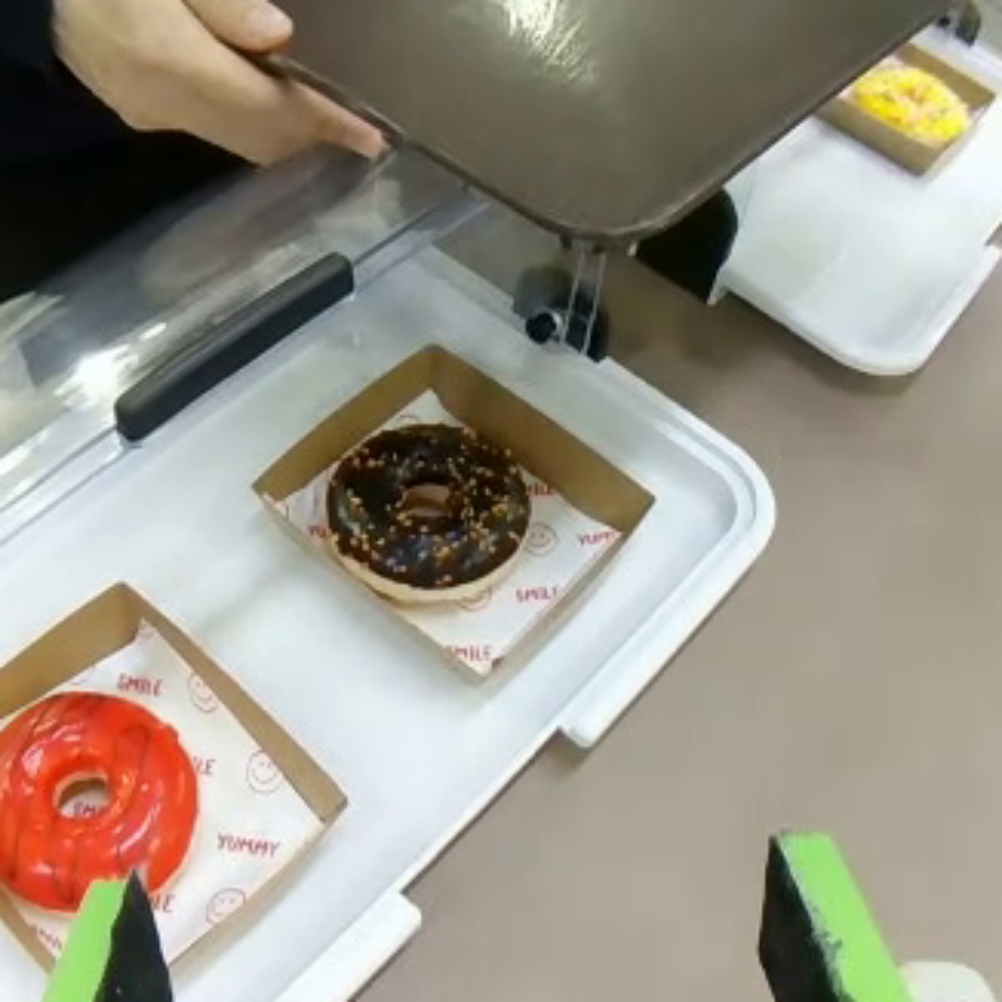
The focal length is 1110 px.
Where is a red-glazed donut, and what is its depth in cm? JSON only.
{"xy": [78, 739], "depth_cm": 42.1}
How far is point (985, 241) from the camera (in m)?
0.664
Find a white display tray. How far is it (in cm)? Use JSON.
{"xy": [862, 256], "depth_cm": 66.6}
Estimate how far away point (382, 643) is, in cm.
49.4
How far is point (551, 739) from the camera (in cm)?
47.8
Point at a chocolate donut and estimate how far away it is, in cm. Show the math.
Location: (425, 502)
Opposite edges: (327, 513), (530, 513)
Size in the image = 530 - 327 = 203 px
True size: about 9.1 cm
Depth = focal length * true size / size in the image = 1110 * 9.1 / 203 = 49.8 cm
